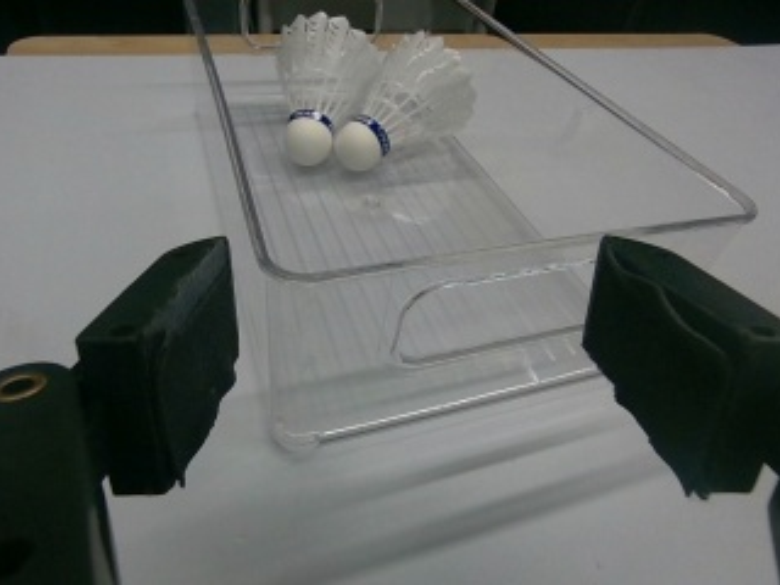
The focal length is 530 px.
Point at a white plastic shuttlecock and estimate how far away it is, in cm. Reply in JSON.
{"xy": [415, 108], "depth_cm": 28.3}
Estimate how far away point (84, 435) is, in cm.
6.2
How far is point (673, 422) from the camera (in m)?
0.083
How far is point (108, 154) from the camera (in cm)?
28.5
